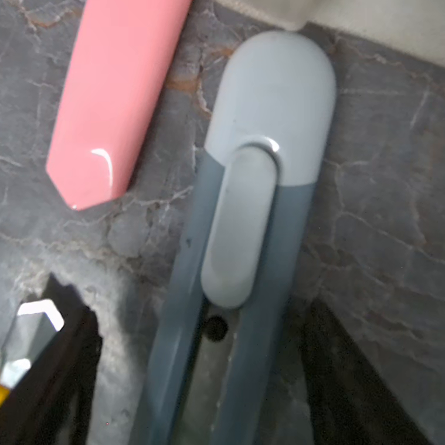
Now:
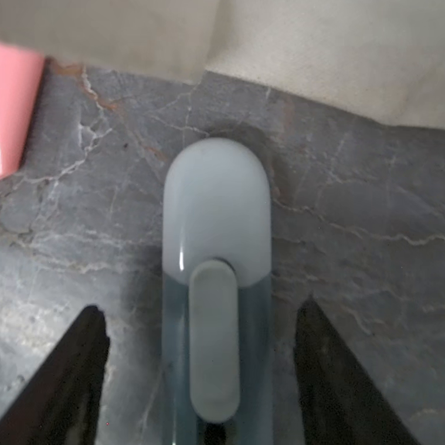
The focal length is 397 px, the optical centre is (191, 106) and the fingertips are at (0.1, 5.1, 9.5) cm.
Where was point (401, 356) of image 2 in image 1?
out of view
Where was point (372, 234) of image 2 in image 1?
out of view
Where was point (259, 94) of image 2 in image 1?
[402, 123]
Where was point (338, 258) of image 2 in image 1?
out of view
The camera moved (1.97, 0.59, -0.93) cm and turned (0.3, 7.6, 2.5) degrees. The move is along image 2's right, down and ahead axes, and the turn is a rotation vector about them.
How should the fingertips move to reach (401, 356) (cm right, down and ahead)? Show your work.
In image 1: out of view, so can't triangulate
Depth by eye: about 10.4 cm
Right of the camera: about 5.5 cm
Down from the camera: about 6.1 cm
From the fingertips = (right, down, depth) - fingertips = (5.5, 6.1, 10.4) - (0.1, 5.1, 9.5) = (5.4, 1.0, 0.9) cm
Between the fingers? no
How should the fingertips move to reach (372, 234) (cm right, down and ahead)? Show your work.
In image 1: out of view, so can't triangulate
Depth by eye: about 10.8 cm
Right of the camera: about 4.9 cm
Down from the camera: about 3.2 cm
From the fingertips = (right, down, depth) - fingertips = (4.9, 3.2, 10.8) - (0.1, 5.1, 9.5) = (4.8, -1.9, 1.3) cm
Between the fingers? no
